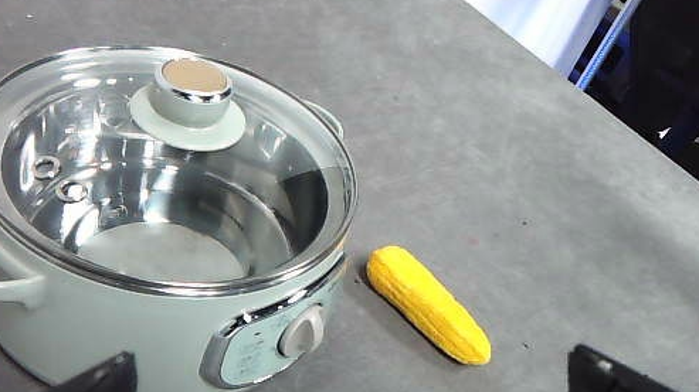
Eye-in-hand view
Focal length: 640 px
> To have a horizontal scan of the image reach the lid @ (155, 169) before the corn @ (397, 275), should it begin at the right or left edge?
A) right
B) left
B
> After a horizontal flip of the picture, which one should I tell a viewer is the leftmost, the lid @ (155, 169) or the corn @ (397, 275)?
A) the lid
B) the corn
B
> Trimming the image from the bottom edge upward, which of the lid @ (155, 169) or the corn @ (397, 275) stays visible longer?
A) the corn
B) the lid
B
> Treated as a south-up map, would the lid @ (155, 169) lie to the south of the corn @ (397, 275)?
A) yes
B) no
A
